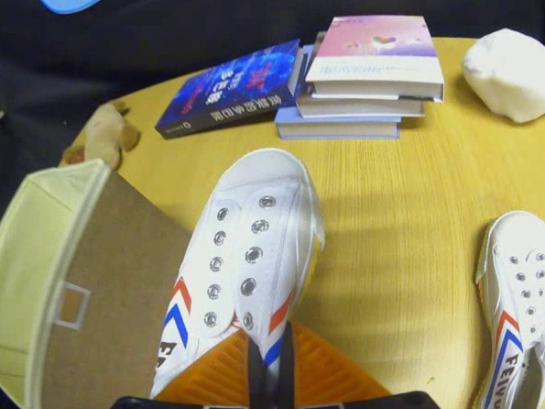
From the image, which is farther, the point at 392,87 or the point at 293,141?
the point at 293,141

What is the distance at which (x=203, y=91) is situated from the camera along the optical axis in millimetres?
495

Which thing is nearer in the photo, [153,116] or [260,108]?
[260,108]

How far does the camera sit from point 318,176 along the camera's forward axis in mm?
372

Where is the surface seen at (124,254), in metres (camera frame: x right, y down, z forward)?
(-0.134, 0.052, 0.246)

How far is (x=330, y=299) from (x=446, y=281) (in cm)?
11.7

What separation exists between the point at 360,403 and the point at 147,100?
81.6 cm

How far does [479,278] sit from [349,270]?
0.132 m

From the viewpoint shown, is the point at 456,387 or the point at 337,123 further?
the point at 337,123

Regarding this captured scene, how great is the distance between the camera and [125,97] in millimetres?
770

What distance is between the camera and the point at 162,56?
685 mm

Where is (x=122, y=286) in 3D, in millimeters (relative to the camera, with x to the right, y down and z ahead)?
(-136, 85, 240)

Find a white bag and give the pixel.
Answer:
(515, 75)

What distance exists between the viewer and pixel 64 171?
27.6cm

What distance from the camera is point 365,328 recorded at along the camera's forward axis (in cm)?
24.8

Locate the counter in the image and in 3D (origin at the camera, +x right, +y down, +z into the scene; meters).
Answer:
(412,231), at (0.146, 0.032, 0.289)

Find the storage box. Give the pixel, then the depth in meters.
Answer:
(73, 286), 0.190 meters

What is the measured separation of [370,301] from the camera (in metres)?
0.263

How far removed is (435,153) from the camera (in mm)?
333
